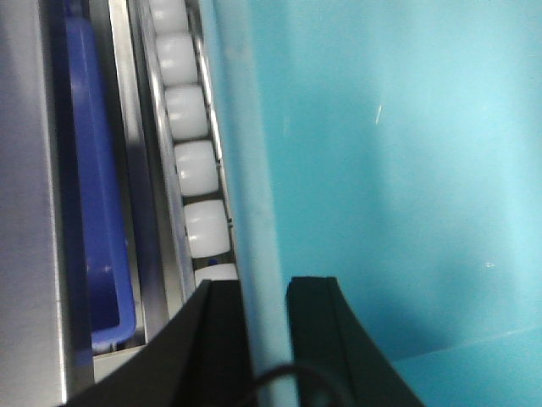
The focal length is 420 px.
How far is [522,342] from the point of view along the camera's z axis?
0.201 m

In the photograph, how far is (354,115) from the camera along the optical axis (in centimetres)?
20.9

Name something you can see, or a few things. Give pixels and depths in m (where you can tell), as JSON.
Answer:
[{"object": "pale-blue bin", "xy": [398, 170], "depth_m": 0.206}, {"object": "dark-blue bin", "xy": [94, 213]}]

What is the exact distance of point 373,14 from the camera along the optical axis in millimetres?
201

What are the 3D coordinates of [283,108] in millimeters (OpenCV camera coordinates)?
(12, -42, 229)

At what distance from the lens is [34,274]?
206mm

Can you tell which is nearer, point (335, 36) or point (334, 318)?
point (334, 318)

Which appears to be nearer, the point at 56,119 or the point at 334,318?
the point at 334,318

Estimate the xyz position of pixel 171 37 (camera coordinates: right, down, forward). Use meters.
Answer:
(-0.056, -0.091, 0.261)

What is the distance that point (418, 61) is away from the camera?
20.1cm

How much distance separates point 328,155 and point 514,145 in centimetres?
8.7

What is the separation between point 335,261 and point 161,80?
14.9 centimetres

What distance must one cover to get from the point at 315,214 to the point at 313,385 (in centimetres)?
15.1

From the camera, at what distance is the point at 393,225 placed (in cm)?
20.7

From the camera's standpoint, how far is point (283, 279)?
0.226 metres

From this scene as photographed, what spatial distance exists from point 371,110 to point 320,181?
4.3cm

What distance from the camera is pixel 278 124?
0.231m
